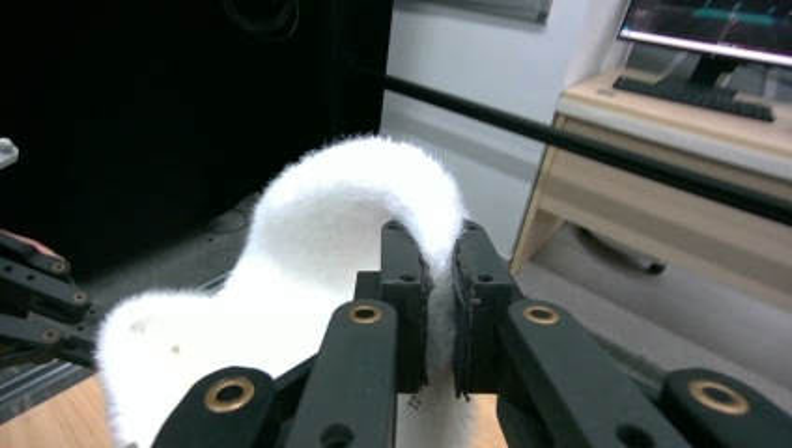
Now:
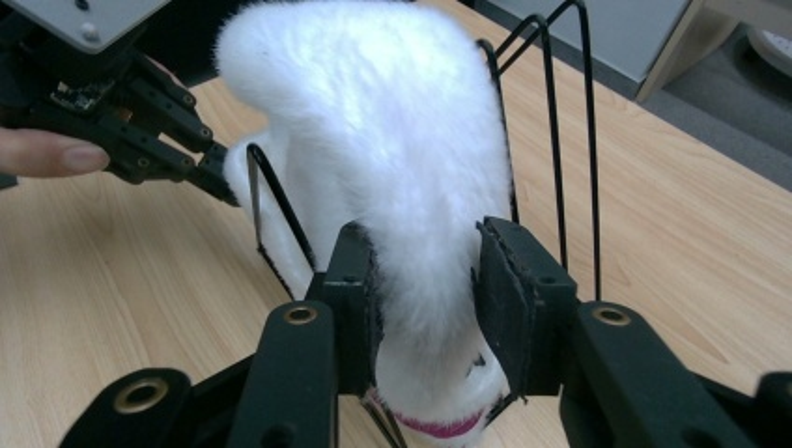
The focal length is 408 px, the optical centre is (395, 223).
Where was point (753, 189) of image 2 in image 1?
hidden
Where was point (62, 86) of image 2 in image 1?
out of view
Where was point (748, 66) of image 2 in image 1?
[585, 238]
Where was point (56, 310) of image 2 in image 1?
out of view
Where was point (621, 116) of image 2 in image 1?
hidden
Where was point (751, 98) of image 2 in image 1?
[593, 264]
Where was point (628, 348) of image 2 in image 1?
on the gripper
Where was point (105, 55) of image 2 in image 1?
out of view
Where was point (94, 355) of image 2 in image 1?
out of view
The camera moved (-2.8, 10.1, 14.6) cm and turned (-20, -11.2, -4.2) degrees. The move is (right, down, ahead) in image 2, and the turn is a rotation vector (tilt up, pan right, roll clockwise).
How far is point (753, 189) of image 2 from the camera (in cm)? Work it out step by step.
Match in image 1: hidden, so can't triangulate
Depth by eye ≈ 34.9 cm
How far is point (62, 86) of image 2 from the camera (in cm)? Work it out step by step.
Match in image 1: out of view, so can't triangulate
Depth by eye ≈ 18.7 cm
